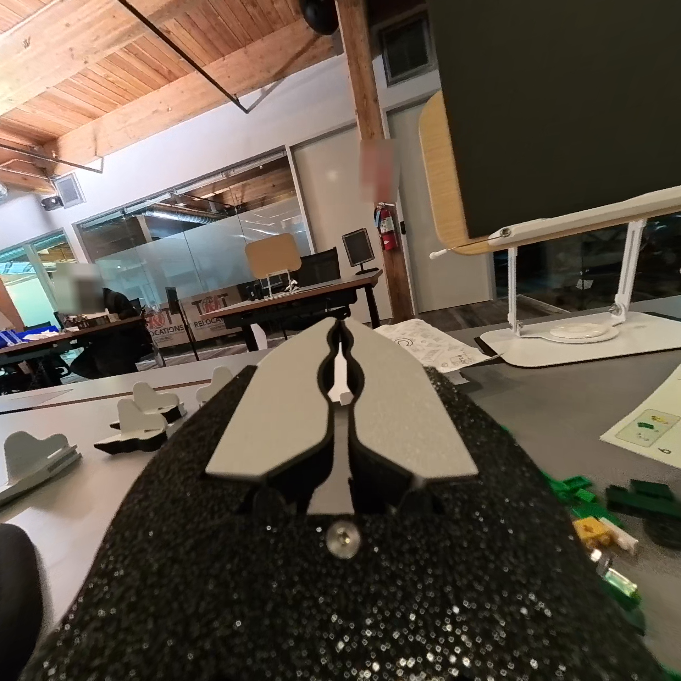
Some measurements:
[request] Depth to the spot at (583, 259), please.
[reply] 8.6 ft
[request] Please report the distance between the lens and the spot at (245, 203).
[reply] 13.1 ft
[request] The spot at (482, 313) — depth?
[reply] 10.5 ft
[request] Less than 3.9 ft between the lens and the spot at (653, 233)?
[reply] nope
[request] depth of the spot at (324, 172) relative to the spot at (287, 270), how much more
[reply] 5.7 ft
